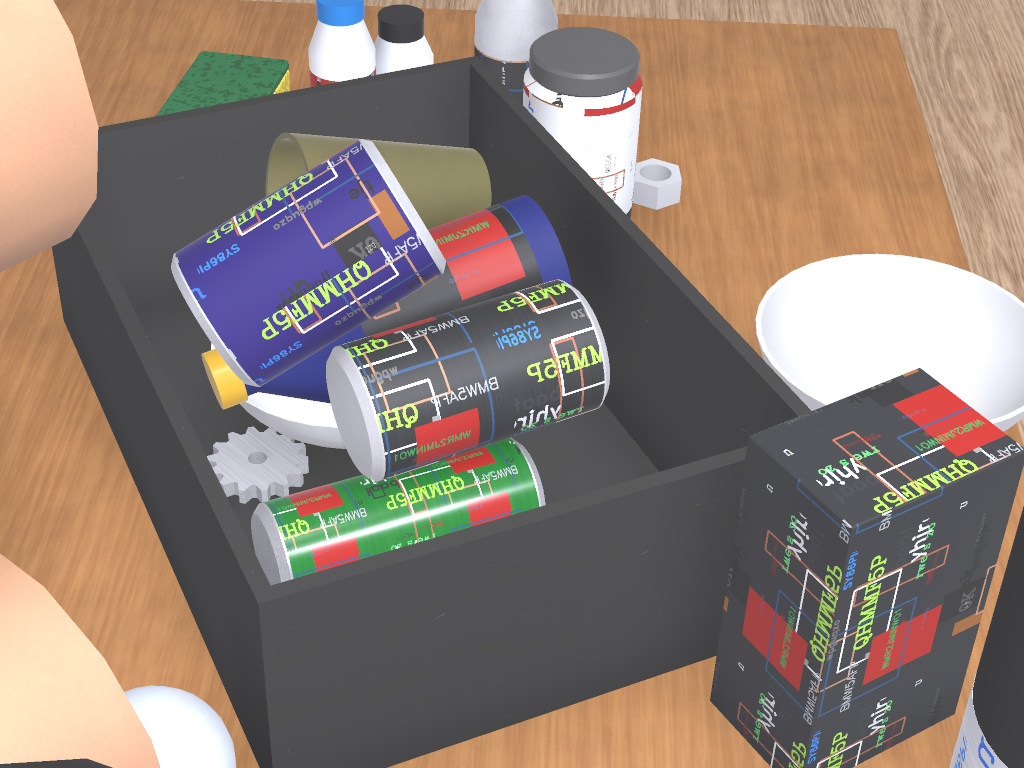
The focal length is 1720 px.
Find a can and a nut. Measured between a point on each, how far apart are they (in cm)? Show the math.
Can: at (307, 264), depth ≈ 77.1 cm
Nut: at (656, 184), depth ≈ 110.2 cm
Offset across the image ≈ 19.9 cm
Depth offset = 110.2 - 77.1 = 33.1 cm
Straight-line distance = sqrt(offset across the image^2 + depth offset^2) = sqrt(19.9^2 + 33.1^2) = 38.6 cm
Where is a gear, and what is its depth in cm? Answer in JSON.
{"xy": [259, 464], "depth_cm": 88.3}
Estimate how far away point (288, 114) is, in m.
0.97
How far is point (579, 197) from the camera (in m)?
0.91
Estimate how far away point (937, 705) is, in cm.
76.2
